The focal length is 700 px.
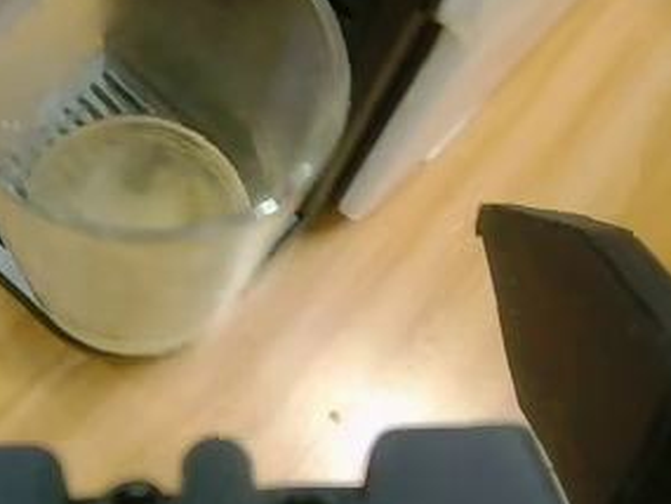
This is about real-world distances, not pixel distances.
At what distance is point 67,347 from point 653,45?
26.4 cm

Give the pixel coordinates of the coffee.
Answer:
(130, 184)

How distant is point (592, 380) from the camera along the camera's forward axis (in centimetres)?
9.6

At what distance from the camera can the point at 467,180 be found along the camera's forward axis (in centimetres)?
26.6

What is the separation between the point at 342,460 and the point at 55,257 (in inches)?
4.70

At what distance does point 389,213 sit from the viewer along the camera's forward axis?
0.251m

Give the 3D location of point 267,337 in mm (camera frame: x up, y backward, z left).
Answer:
(-27, -219, 21)

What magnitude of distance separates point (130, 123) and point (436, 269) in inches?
4.44

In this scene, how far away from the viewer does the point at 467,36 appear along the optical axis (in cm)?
15.2

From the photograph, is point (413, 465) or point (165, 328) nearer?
point (413, 465)

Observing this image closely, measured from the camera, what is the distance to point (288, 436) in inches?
8.20

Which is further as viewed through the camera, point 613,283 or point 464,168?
point 464,168

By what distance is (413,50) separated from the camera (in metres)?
0.155

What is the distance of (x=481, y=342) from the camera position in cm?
24.1

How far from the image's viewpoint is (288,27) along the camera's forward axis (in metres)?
0.144

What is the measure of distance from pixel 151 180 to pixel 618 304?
0.139m

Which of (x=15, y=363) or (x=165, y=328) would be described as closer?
(x=165, y=328)

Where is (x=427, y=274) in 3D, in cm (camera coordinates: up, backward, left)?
(-0.8, -24.6, -3.0)
